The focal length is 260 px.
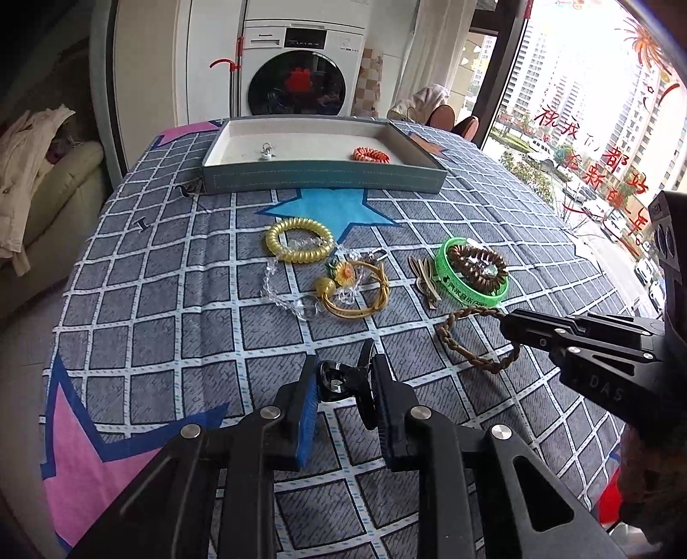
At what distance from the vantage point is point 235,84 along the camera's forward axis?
0.756 meters

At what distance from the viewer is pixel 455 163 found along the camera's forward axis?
432mm

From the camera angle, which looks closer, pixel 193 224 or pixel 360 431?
pixel 360 431

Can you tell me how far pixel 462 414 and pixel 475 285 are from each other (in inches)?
4.57

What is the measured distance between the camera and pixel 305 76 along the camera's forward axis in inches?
37.59

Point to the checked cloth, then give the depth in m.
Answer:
(172, 327), 0.150 m

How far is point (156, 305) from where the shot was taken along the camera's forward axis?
15.8 cm

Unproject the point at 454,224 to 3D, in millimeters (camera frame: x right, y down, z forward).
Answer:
(126, -81, 282)

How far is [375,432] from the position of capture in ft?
0.433

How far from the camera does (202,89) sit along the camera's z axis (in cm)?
83.7

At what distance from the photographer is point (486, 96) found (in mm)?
854

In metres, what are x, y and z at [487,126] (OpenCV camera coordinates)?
(0.693, -0.824, 0.974)

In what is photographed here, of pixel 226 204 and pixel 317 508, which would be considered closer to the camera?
pixel 317 508

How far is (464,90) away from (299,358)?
1804 mm

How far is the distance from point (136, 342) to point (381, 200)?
27.0 centimetres

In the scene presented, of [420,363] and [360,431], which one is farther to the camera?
[420,363]

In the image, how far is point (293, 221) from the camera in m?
0.223

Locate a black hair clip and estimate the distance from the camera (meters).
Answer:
(341, 381), 0.116 meters

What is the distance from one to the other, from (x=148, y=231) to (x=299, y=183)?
0.168 metres
